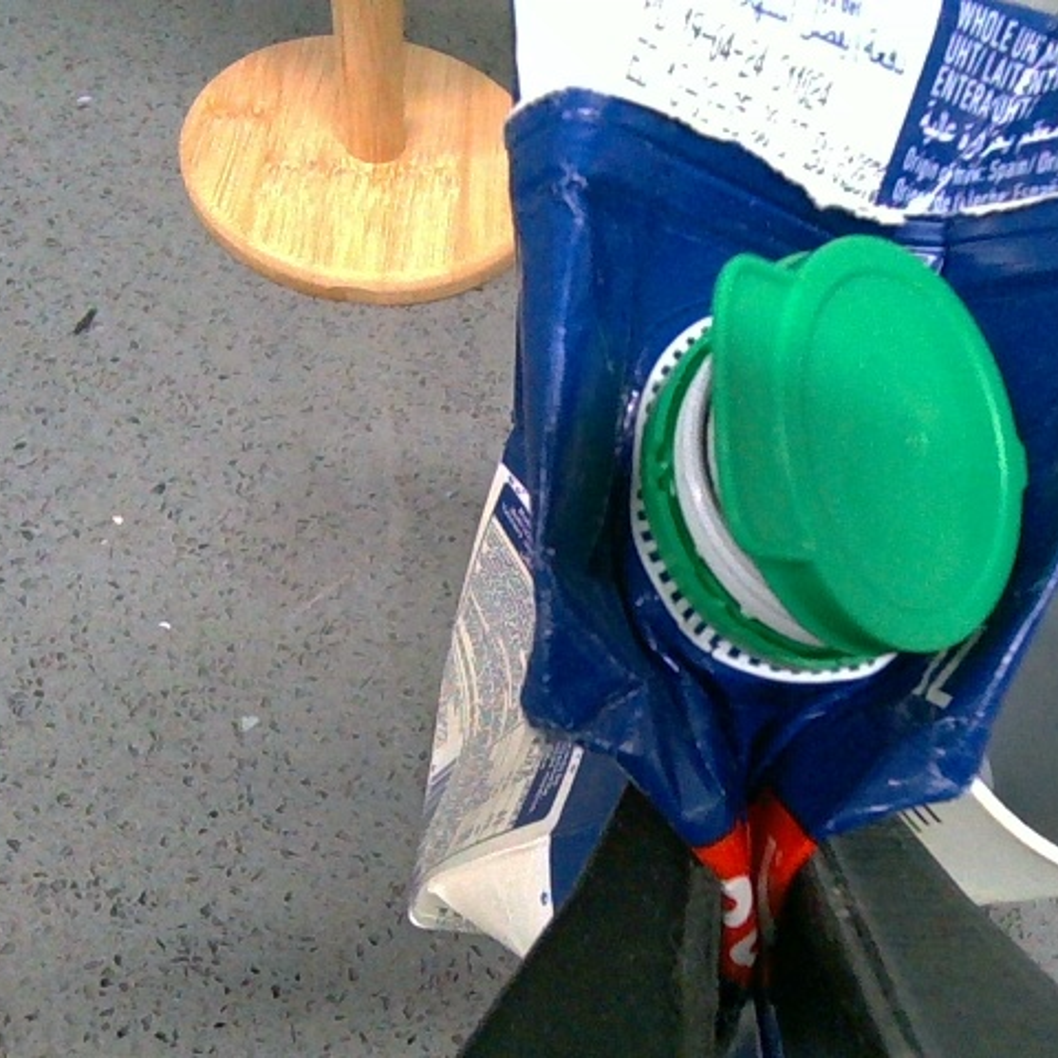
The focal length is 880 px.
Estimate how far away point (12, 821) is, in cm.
20.2
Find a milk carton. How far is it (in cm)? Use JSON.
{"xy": [600, 441], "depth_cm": 7.2}
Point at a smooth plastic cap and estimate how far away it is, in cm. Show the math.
Position in the image: (873, 452)
Edges: (828, 244), (903, 652)
Size in the image = √((903 − 828)² + (652 − 244)²) = 415 px
Real size ≈ 3.0 cm
Depth = focal length × real size ÷ size in the image = 880 × 3.0 ÷ 415 = 6.4 cm
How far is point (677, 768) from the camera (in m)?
0.071
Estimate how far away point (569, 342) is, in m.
0.067
